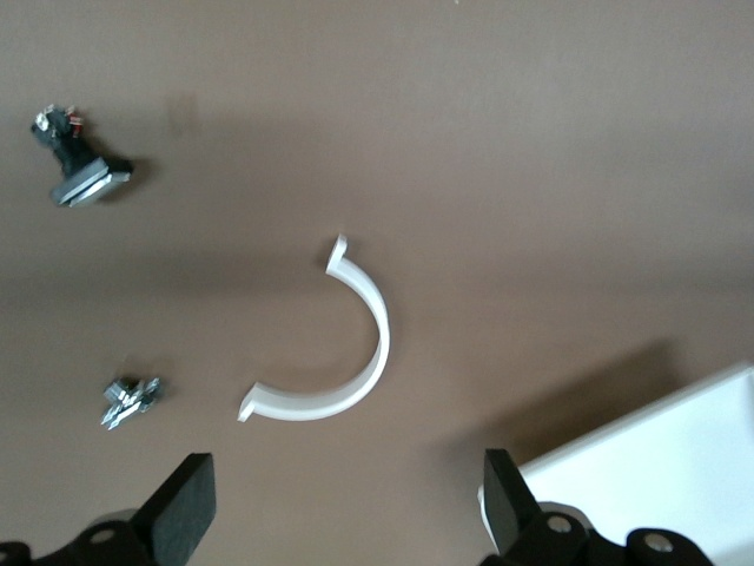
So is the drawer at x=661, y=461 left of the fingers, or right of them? right
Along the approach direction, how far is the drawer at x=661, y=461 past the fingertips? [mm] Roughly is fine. approximately 245 mm
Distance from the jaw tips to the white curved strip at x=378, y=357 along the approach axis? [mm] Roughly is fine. approximately 252 mm
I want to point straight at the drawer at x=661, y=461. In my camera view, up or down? down
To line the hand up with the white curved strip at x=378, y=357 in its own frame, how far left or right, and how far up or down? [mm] 8 mm right, then 23 mm down
